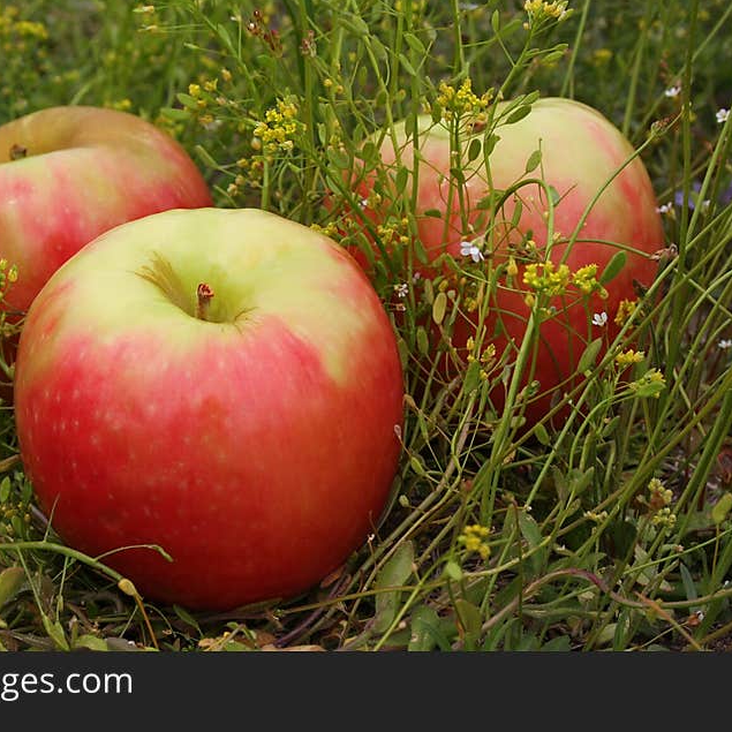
What's the 3D distance the cluster of yellow flowers at <2, 19> to the apple at <212, 406>? Give it in cm. Leave out the unit.
Answer: 18.8
I'm wondering how far pixel <725, 76> is from pixel <104, 558>. Give it in cm. Leave out the unit.
Answer: 24.2
Estimate depth: the apple at <212, 406>. Give it in cm. Leave out the unit.
Answer: 36.3
What is the depth value of pixel <354, 301>? Give it in cm. Leave out the unit.
Answer: 38.0
Estimate the camera's range to the cluster of yellow flowers at <2, 19>. Give it in cm. Leave out the unit.
Answer: 51.1
Of pixel <87, 452> and pixel <725, 76>, is the latter farther from the camera? Return a boolean.
Answer: True
Could you tell me how far apart pixel <354, 301> and pixel <87, 452> really are? Give it in cm. Leave out the unit.
Answer: 6.1
